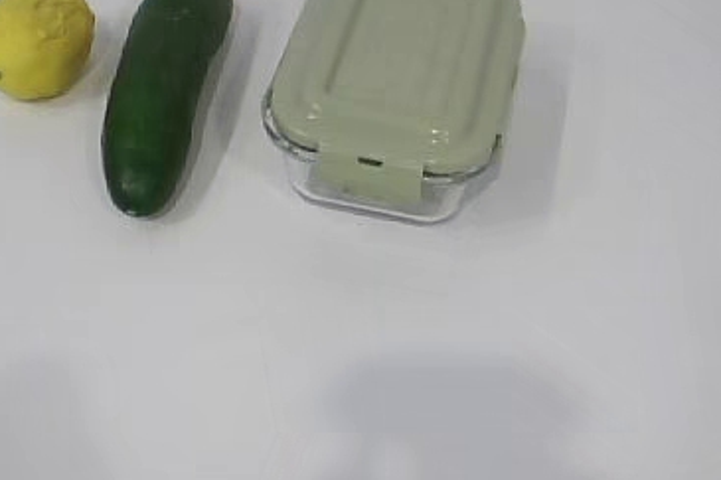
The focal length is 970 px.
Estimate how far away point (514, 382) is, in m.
0.42
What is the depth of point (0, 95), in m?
0.49
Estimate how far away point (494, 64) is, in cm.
45.2
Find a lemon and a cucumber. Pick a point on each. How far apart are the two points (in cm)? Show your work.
Lemon: pixel (36, 30), depth ≈ 47.0 cm
Cucumber: pixel (180, 20), depth ≈ 48.1 cm
Offset in the image plane ≈ 6.7 cm
Depth offset = 48.1 - 47.0 = 1.1 cm
Total distance = sqrt(offset in the image plane^2 + depth offset^2) = sqrt(6.7^2 + 1.1^2) = 6.8 cm
